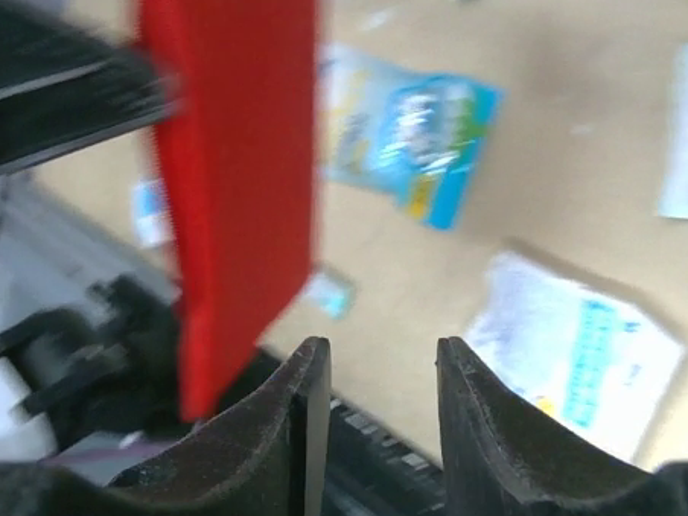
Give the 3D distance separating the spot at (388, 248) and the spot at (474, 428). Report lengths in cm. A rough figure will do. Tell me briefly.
The real-world distance between the spot at (388, 248) and the spot at (474, 428) is approximately 35 centimeters.

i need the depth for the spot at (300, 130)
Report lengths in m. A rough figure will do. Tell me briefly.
The spot at (300, 130) appears at a camera distance of 0.27 meters.

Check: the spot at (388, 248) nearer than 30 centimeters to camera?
no

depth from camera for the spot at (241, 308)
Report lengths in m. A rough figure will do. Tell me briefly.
From where the picture was taken, the spot at (241, 308) is about 0.27 meters away.

